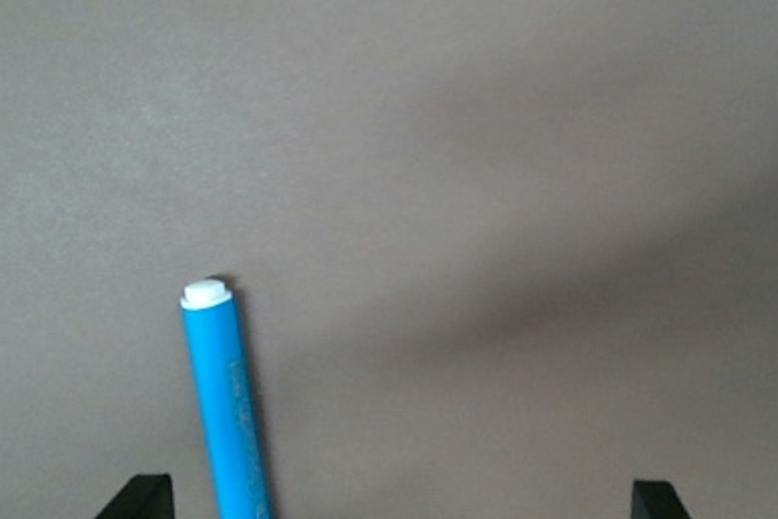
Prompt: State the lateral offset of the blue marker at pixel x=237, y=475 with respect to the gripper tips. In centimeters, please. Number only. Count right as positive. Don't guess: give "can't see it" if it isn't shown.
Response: -6

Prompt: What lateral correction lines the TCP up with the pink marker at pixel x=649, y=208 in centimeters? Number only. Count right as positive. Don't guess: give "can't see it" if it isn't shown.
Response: can't see it

